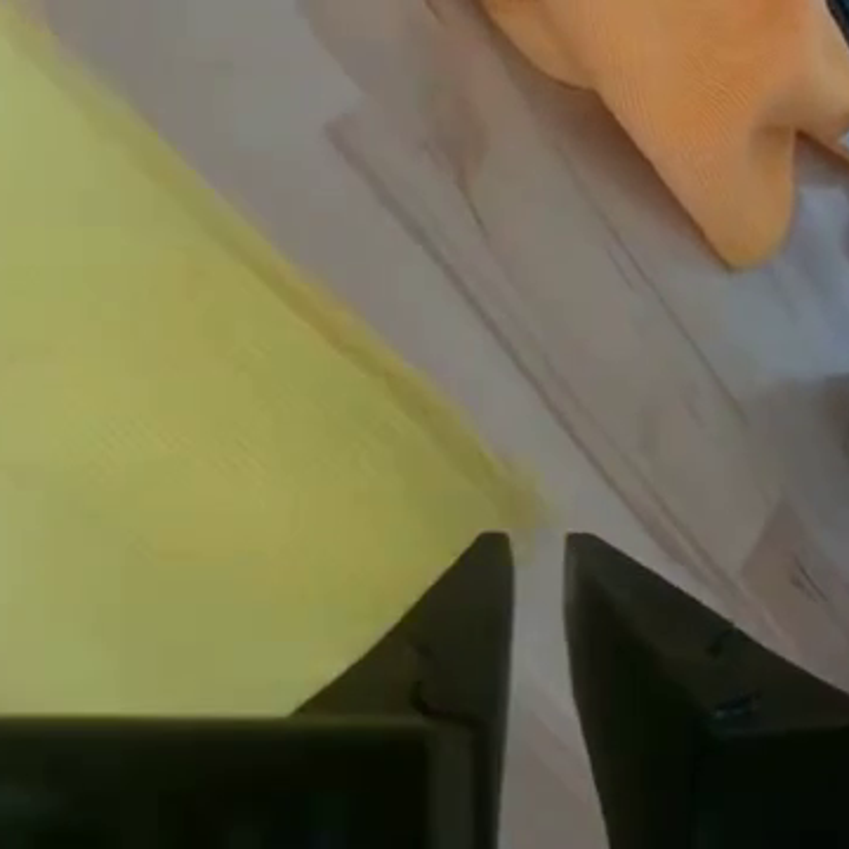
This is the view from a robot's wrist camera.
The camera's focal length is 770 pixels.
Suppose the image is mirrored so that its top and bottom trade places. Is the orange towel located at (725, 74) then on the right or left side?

Right

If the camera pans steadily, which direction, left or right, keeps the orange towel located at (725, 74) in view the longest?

Right

